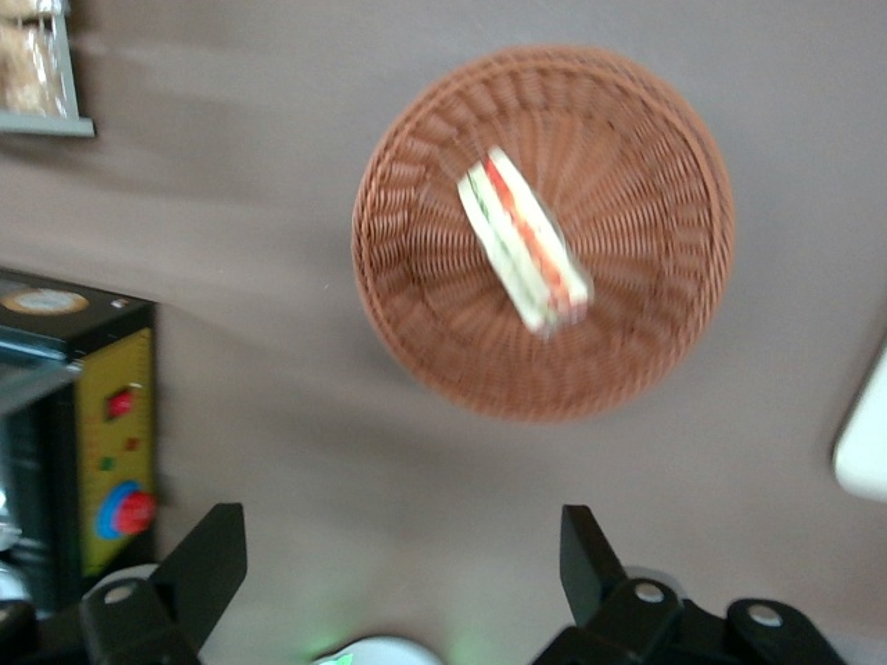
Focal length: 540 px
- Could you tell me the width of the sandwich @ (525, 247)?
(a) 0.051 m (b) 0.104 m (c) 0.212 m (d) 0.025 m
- (a)
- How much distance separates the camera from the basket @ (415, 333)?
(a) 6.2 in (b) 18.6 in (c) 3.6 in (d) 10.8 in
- (b)
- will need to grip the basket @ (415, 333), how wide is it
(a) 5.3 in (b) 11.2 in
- (b)
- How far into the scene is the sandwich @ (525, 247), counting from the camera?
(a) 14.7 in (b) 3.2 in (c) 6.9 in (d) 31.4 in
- (a)
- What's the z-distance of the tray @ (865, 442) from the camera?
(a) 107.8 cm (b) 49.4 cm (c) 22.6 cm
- (b)
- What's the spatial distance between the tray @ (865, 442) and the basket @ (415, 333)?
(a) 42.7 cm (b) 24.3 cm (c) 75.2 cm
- (a)
